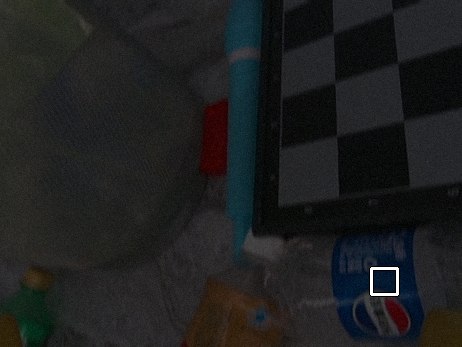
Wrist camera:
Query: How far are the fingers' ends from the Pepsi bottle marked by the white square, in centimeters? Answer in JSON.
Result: {"answer_cm": 12.9}
